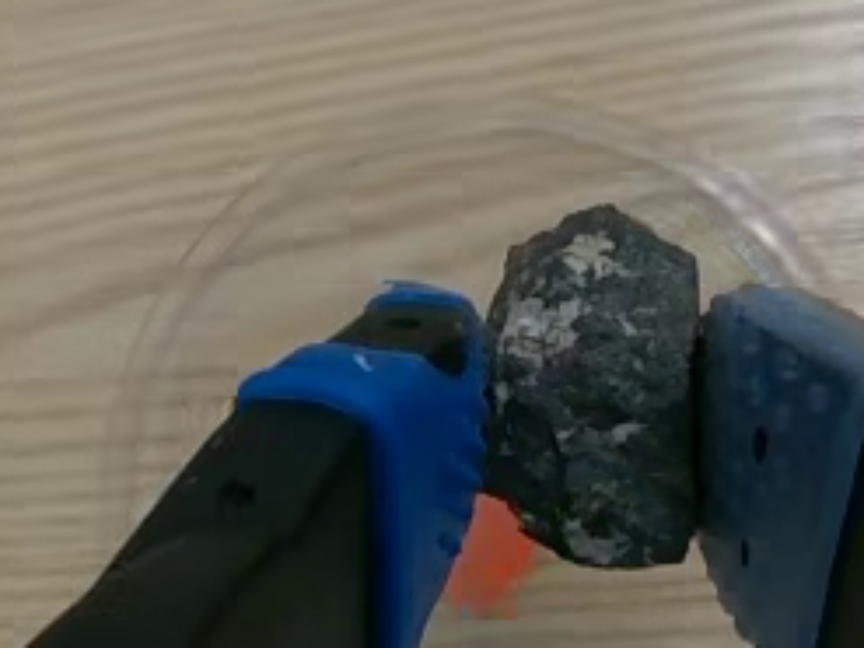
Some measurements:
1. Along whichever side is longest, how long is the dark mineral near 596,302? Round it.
It comes to about 4 cm.
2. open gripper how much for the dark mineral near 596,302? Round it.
Best guess: 2 cm.
